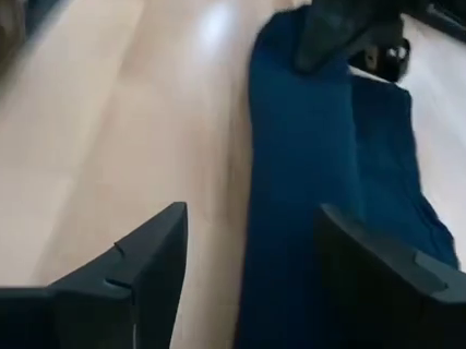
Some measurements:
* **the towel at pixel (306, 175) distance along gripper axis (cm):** 6
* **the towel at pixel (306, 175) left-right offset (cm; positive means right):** 3
